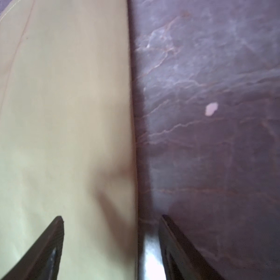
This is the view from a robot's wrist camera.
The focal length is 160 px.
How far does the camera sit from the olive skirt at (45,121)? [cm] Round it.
12 cm
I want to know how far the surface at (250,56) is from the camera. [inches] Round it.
4 in
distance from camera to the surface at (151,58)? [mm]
110 mm
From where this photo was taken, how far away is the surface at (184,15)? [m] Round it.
0.10 m
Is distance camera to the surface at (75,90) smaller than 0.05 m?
No
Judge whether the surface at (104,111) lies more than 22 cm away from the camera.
No
